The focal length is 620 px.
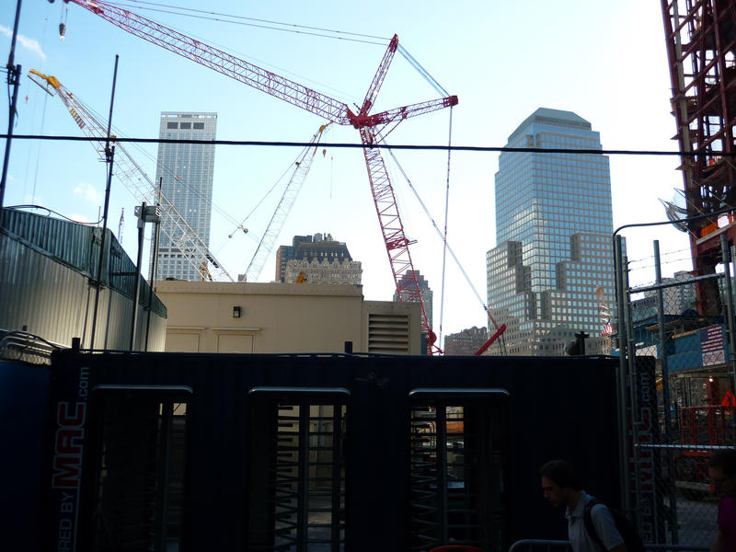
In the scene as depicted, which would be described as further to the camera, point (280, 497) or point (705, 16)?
point (705, 16)

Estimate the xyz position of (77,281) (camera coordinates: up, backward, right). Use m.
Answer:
(-0.09, -10.95, -5.14)

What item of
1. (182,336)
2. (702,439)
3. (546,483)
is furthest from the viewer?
(182,336)

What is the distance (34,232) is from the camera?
9.27 meters

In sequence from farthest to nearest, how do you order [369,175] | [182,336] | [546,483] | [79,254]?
[369,175] → [182,336] → [79,254] → [546,483]

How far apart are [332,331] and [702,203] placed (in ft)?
88.6

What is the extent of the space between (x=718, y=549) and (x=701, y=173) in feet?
126

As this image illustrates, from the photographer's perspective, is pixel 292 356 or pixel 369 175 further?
pixel 369 175

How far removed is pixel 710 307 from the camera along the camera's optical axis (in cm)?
3384

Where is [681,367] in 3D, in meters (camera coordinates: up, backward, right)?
(-3.99, -26.92, 13.65)

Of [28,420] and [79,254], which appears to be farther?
[79,254]

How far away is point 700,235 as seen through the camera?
1475 inches

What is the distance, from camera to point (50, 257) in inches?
383

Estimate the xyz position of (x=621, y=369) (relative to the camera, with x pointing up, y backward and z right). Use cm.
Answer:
(-127, -841, 345)

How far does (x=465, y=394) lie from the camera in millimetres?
8797

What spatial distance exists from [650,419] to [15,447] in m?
8.71

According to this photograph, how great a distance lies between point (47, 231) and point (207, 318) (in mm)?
12184

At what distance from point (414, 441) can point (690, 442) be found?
12.1m

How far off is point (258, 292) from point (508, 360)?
14.1 m

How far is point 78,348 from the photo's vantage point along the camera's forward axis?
29.1ft

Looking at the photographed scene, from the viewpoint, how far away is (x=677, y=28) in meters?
40.0

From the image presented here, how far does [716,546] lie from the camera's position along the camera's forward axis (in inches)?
164

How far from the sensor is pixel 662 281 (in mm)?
9188
